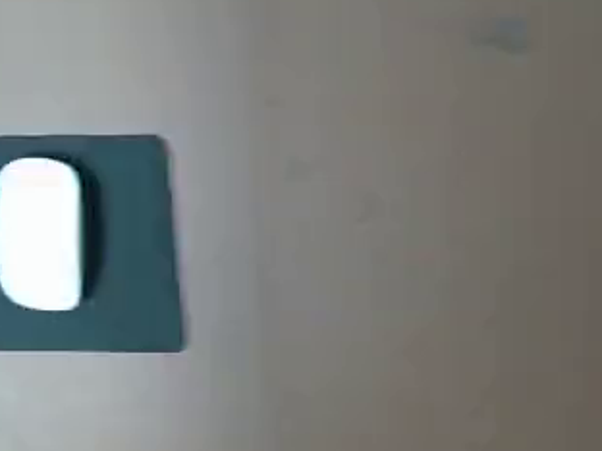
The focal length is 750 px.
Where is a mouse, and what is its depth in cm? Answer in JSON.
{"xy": [37, 232], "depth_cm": 53.1}
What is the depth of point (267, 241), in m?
0.546
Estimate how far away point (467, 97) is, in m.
0.513
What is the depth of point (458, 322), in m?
0.553
